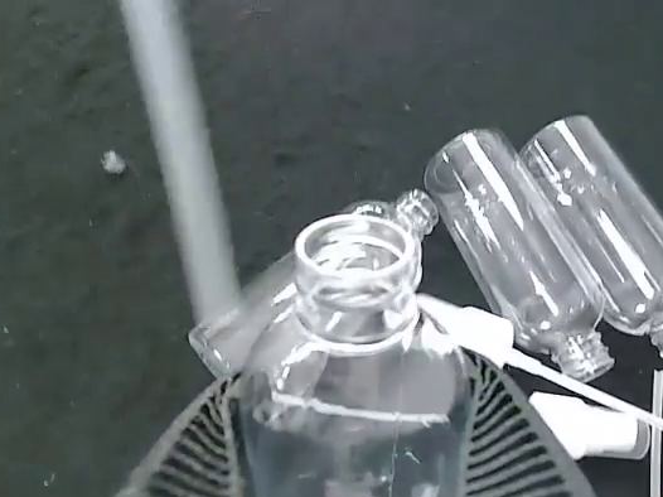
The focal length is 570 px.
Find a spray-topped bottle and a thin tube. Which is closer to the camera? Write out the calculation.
Spray-topped bottle: pixel (222, 341), depth ≈ 20.8 cm
Thin tube: pixel (158, 44), depth ≈ 32.7 cm
Depths: 20.8 < 32.7
Answer: spray-topped bottle
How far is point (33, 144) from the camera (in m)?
0.287
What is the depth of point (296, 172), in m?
0.284
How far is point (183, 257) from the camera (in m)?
0.257
